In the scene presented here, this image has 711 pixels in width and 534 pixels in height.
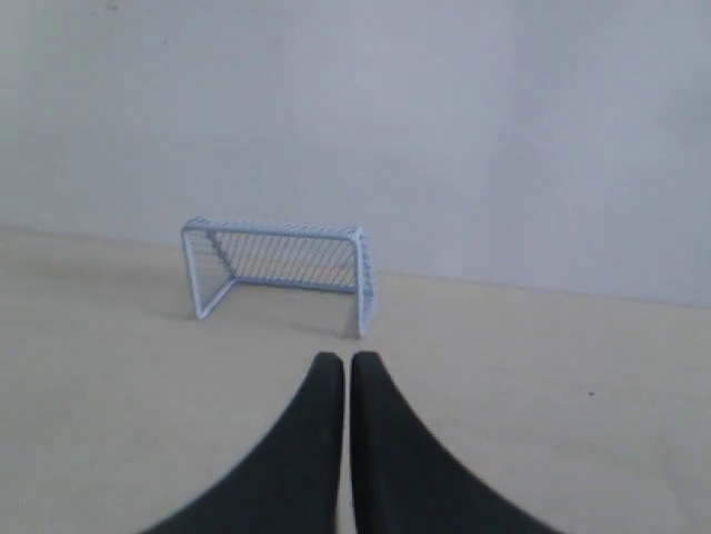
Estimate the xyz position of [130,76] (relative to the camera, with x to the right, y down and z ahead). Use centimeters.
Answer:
(-29.3, -22.1, 72.4)

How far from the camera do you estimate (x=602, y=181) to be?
24.41 inches

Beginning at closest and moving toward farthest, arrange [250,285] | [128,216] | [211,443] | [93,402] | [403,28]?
1. [211,443]
2. [93,402]
3. [403,28]
4. [250,285]
5. [128,216]

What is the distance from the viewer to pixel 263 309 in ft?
2.242

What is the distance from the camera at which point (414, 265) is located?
73.7 centimetres

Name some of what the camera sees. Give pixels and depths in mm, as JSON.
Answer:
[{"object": "goal", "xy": [283, 272], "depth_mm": 756}]

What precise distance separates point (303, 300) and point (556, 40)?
41.2 cm

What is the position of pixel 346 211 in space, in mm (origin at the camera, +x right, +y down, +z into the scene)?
(-11, -44, 727)

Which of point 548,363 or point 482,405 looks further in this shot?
point 548,363

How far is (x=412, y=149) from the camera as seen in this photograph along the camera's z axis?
66.2 centimetres

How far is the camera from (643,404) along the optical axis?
513mm

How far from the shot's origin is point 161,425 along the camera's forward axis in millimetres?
511

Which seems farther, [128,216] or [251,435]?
[128,216]

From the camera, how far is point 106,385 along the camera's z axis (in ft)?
1.856

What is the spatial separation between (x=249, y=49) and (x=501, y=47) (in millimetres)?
293

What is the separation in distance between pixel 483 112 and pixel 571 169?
4.66 inches

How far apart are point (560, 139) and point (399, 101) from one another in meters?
0.185

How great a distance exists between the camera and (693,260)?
635mm
